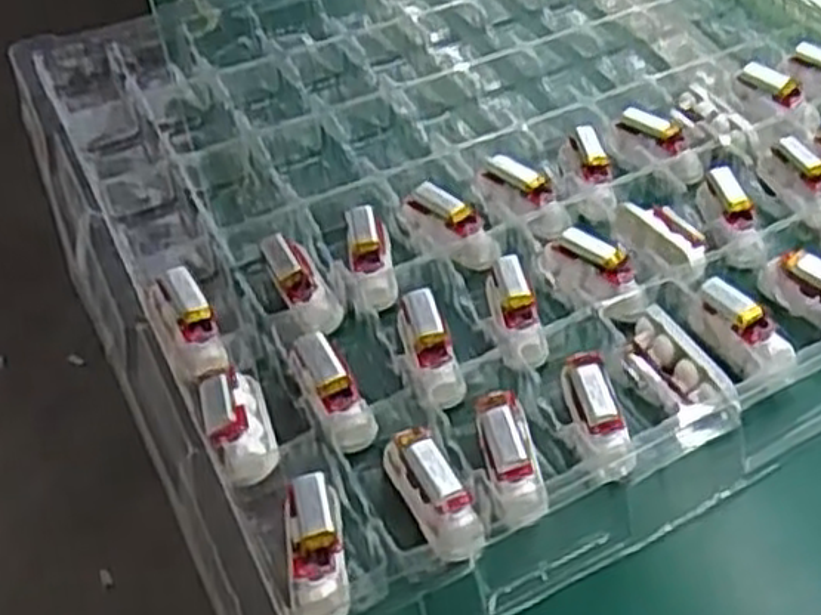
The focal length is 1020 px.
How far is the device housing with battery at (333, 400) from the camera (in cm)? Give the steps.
Endpoints: (300, 336), (364, 450)
Actual size ≈ 5.6 cm
Apparent size = √((364 − 300)² + (450 − 336)²) = 131 px
Depth = focal length × actual size ÷ apparent size = 1020 × 5.6 ÷ 131 = 43.6 cm
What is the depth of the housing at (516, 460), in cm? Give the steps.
Endpoints: (492, 391), (525, 526)
Actual size ≈ 5.6 cm
Apparent size = √((525 − 492)² + (526 − 391)²) = 139 px
Depth = focal length × actual size ÷ apparent size = 1020 × 5.6 ÷ 139 = 41.1 cm
